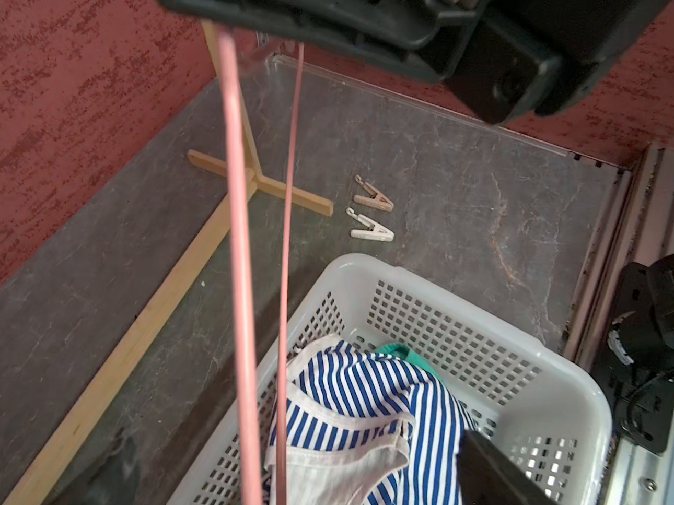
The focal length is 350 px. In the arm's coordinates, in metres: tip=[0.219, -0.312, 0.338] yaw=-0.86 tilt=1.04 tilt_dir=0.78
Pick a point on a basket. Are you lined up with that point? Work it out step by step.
Basket: pixel (561, 375)
Going straight down, the gripper lands at: (331, 479)
Offset right in the picture ≈ 0.200 m
Offset up in the picture ≈ 0.070 m
Picture right, in the arm's axes = (cos(yaw), sin(yaw)) = (cos(-0.86), sin(-0.86)) = (0.652, -0.758)
Picture up, in the arm's axes = (-sin(yaw), cos(yaw)) = (0.758, 0.652)
Move = offset right * picture right + offset up * picture up = 0.200 * (0.652, -0.758) + 0.070 * (0.758, 0.652) = (0.183, -0.106) m
Target = tip + move = (0.219, -0.312) + (0.183, -0.106) = (0.402, -0.418) m
Distance to move = sqrt(0.183^2 + (-0.106)^2) = 0.211 m
Lined up (within 0.02 m)? 0.211 >= 0.02, so no
